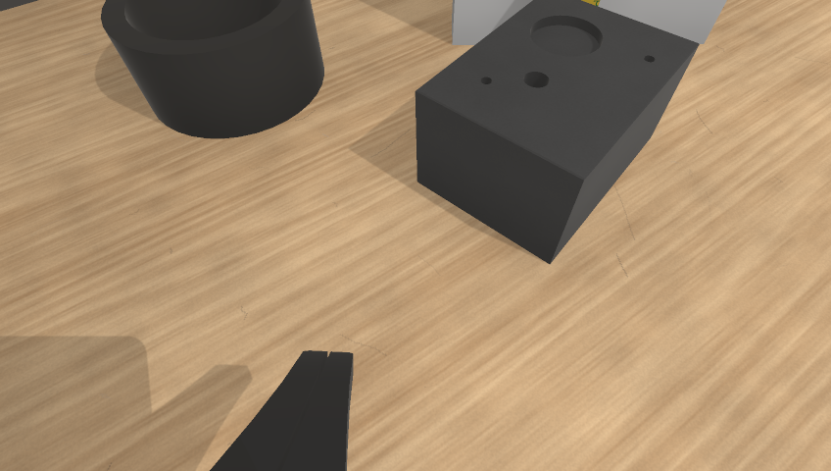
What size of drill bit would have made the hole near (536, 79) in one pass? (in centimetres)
Approximately 1cm
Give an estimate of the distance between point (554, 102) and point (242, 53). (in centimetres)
Approximately 14cm
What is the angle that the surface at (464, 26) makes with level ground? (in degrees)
Approximately 90 degrees
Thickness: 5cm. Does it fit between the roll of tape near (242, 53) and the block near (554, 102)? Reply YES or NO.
YES
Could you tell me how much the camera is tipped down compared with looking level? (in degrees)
Approximately 55 degrees
